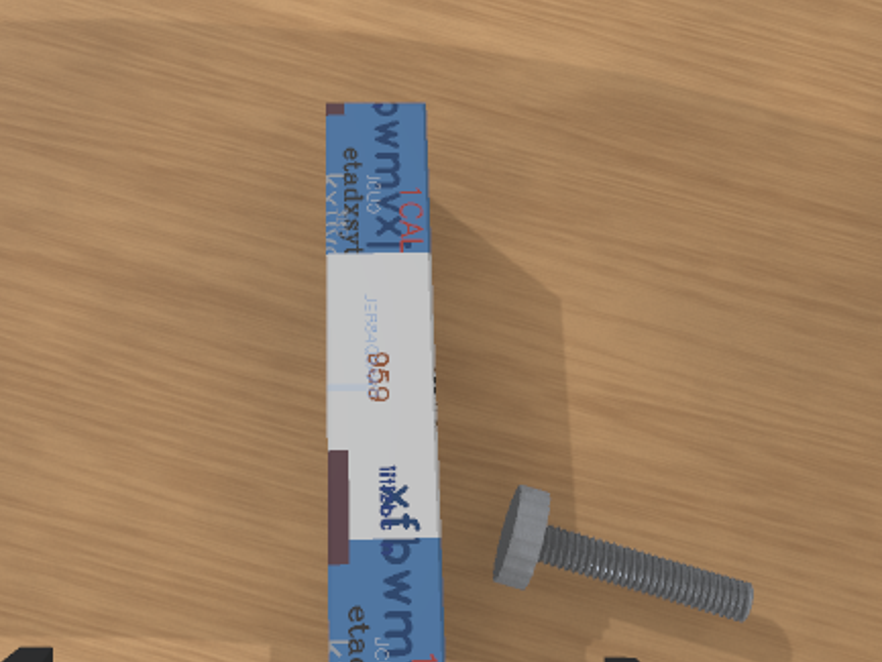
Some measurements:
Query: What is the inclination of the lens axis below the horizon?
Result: 73°.
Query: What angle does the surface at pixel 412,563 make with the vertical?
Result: 90°.
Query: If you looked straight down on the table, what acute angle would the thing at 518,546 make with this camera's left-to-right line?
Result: 15°.
